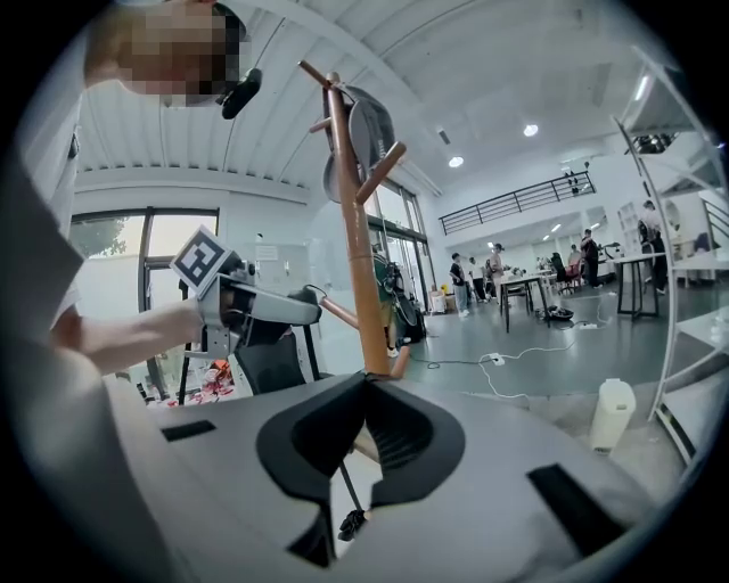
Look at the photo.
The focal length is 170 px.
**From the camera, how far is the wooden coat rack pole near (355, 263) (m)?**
about 0.214 metres

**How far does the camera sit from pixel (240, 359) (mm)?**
about 1056 millimetres

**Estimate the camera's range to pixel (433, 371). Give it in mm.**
about 1668 millimetres

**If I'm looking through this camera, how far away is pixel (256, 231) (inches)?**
about 76.7 inches

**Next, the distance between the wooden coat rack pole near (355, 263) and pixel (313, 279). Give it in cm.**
about 186.4 centimetres

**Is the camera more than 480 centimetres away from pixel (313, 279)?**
no

